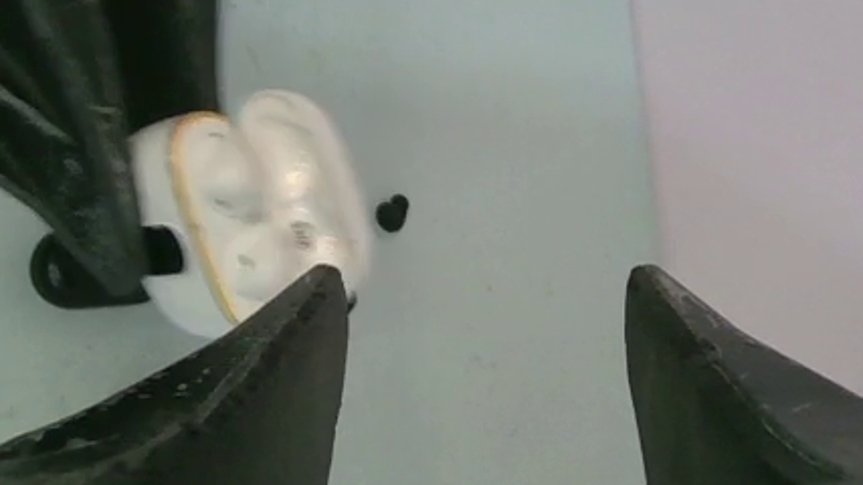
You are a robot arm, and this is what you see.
Right now, the case is 3 inches from the gripper tips.
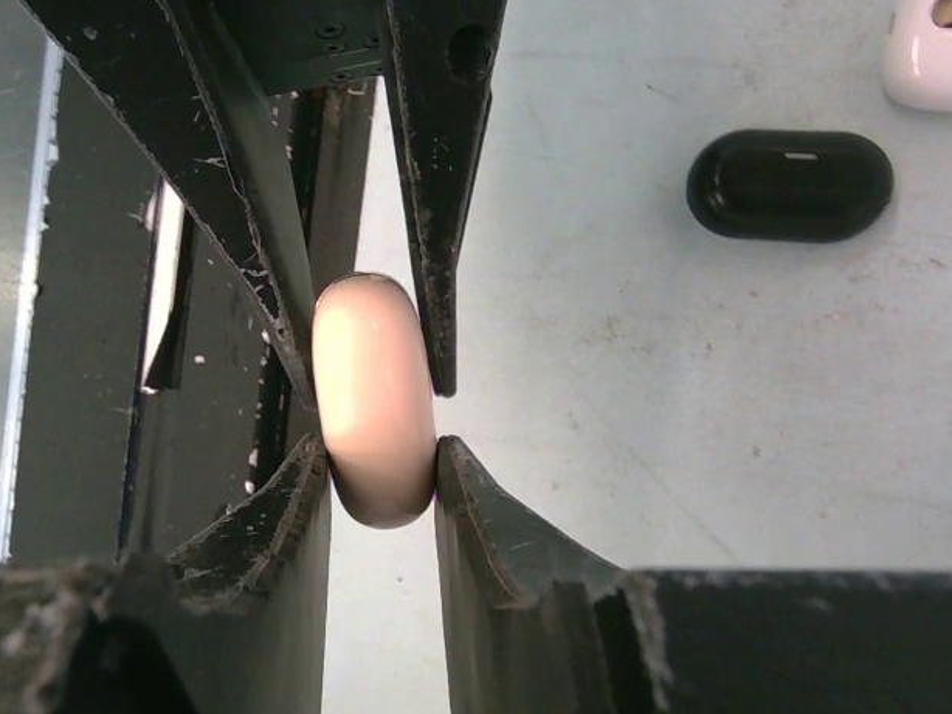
Right now, the closed black case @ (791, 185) is 7 inches from the gripper tips.
